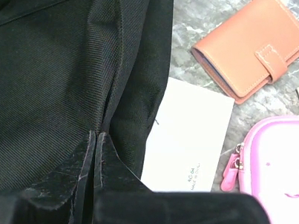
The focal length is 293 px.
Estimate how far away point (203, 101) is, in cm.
26.7
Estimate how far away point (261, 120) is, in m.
0.290
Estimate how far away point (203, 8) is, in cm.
32.3
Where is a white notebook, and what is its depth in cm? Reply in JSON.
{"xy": [187, 135], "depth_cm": 26.1}
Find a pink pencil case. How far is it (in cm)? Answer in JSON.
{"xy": [280, 172], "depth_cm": 26.8}
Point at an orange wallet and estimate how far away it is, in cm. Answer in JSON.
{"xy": [250, 46], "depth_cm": 29.9}
